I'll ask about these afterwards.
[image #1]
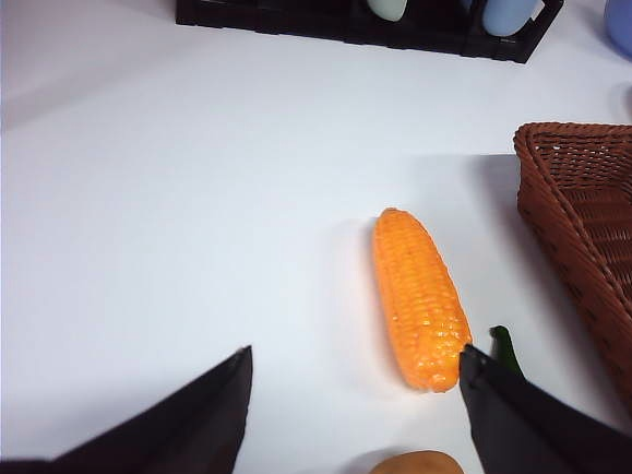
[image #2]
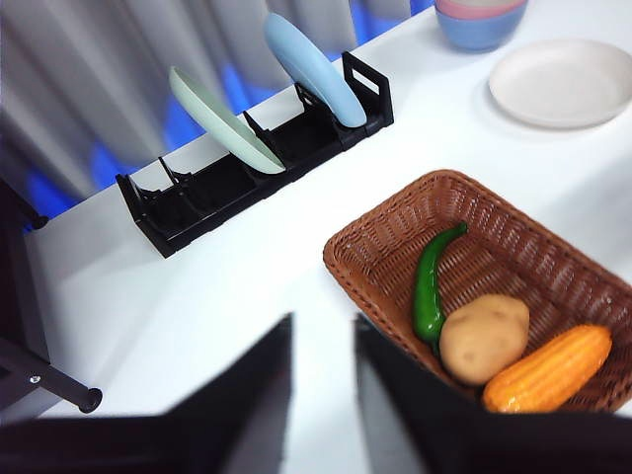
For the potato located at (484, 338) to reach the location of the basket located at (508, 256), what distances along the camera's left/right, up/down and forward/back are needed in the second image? right by 2.4in / up by 2.7in / forward by 3.9in
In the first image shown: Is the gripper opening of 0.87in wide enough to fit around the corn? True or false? false
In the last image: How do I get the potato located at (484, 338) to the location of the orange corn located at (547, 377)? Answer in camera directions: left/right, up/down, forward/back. right by 1.7in / down by 1.1in / back by 0.9in
